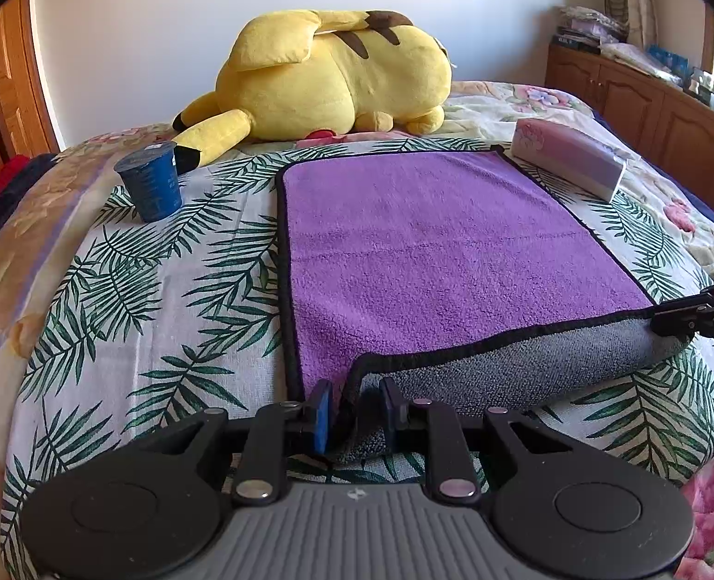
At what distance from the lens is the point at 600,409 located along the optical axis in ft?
0.501

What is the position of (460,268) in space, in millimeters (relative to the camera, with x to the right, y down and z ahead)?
(72, -16, 234)

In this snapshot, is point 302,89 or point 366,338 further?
point 302,89

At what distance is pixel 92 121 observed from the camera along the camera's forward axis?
43.74 inches

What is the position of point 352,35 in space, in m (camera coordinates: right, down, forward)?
(-0.008, -0.409, 0.440)

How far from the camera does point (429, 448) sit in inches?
2.89

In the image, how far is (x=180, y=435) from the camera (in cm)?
7.8

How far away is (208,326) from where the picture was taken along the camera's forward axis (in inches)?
7.92

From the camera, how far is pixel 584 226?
283 millimetres

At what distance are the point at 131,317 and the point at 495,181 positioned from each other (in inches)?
14.30

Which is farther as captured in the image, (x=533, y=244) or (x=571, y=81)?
(x=571, y=81)

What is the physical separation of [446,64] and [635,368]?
0.531m

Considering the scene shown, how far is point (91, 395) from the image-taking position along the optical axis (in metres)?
0.159

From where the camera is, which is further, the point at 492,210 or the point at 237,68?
the point at 237,68

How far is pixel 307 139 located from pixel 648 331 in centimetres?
48.0

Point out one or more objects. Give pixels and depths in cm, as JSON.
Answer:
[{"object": "blue cup", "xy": [149, 183], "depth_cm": 27.3}, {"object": "tissue pack", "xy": [572, 160], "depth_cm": 35.1}, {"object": "yellow plush toy", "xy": [332, 76], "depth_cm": 44.2}, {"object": "palm-leaf sheet", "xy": [124, 312], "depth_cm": 21.1}]

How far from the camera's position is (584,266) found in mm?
240

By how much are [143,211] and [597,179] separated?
1.697 feet
